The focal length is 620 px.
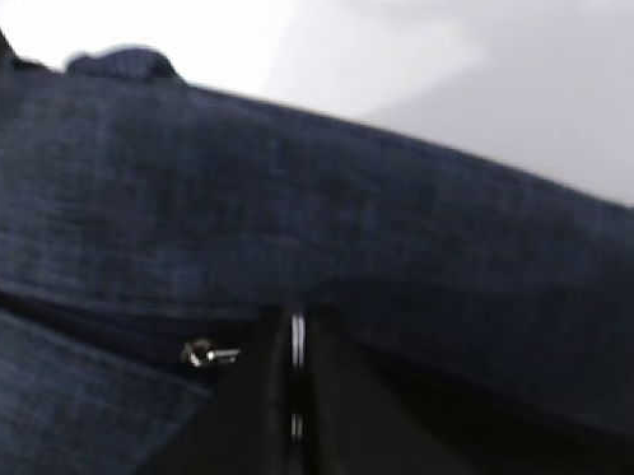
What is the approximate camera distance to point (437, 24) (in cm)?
34.2

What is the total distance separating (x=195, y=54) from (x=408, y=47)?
139mm

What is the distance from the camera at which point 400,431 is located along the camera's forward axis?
78mm

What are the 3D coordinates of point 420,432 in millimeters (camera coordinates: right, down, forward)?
(13, 24, 78)

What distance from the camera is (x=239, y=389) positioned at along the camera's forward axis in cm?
8.7

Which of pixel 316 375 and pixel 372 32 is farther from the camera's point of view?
pixel 372 32

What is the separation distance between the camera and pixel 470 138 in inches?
12.70

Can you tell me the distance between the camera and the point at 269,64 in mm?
375

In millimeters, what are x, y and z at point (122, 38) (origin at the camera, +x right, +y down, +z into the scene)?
(-132, -135, 419)

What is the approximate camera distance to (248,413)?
3.21 inches

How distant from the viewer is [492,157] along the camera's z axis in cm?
31.7

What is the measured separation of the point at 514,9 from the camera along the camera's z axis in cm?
32.8

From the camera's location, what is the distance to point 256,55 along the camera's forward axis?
0.379m

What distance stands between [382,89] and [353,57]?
0.028 meters

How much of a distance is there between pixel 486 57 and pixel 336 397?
0.926 feet

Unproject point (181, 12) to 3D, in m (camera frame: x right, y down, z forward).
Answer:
(-0.089, -0.148, 0.406)

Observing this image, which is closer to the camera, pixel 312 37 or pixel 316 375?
pixel 316 375

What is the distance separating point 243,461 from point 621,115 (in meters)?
0.288

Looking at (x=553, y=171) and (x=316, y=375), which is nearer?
(x=316, y=375)

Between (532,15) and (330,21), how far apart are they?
0.112 meters
